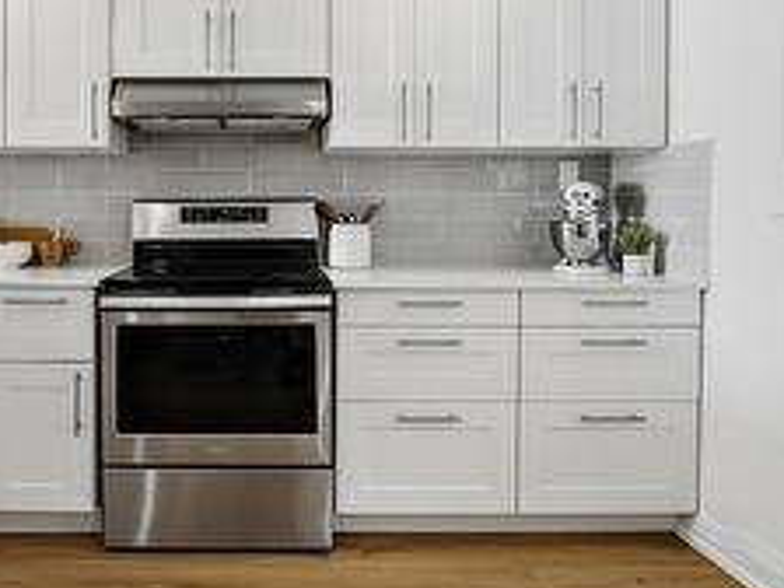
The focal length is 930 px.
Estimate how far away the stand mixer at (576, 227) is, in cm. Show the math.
Opposite edges: (577, 180), (577, 274)
Actual size ≈ 35.9 cm
Size in pixels = 274 − 180 = 94 px
Distance from the camera = focal length × actual size / size in pixels = 930 × 35.9 / 94 = 355.2 cm
